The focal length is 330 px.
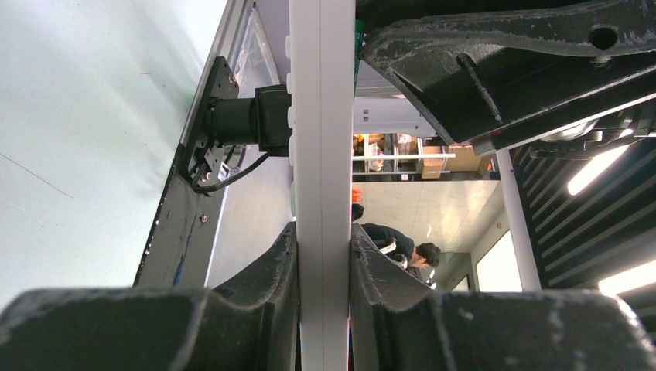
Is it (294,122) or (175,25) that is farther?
(175,25)

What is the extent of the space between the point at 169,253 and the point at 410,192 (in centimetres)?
438.8

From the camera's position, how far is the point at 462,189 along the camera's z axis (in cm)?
445.1

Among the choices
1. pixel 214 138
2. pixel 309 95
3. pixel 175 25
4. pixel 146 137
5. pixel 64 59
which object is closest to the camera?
pixel 309 95

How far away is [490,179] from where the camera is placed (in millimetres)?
4336

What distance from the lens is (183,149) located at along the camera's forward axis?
39.4 centimetres

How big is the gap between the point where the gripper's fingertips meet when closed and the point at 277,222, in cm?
62.6

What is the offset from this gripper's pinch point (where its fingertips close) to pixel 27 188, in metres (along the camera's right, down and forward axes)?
(-0.200, -0.017, 0.070)

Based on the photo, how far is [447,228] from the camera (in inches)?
187.70

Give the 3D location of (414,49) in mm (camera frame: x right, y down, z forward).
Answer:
(27, -44, 106)

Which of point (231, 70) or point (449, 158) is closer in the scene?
point (231, 70)

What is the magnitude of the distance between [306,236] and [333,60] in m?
0.06

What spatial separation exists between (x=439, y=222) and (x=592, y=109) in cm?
484.7

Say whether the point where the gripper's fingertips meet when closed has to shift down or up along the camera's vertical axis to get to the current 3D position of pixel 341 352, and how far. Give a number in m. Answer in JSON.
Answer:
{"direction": "down", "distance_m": 0.044}

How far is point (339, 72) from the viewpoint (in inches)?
3.89

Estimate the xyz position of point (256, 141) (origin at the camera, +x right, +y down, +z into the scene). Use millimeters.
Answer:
(-98, -59, 439)

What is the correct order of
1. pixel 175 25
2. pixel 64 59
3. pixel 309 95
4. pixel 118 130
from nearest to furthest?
pixel 309 95 < pixel 64 59 < pixel 118 130 < pixel 175 25

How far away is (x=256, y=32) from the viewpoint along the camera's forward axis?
631 mm

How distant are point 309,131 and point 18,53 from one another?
23.7cm

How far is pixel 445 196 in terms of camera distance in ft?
14.87

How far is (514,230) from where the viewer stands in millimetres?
3995

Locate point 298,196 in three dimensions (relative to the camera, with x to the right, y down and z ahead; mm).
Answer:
(-11, 4, 111)

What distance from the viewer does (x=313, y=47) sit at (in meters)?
0.10

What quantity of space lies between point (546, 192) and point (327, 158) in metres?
4.30

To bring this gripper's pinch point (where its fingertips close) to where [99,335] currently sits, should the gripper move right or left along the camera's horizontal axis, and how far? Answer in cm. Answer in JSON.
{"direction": "left", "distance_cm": 2.0}

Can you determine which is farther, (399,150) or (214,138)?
(399,150)

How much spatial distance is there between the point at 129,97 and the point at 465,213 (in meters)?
4.80
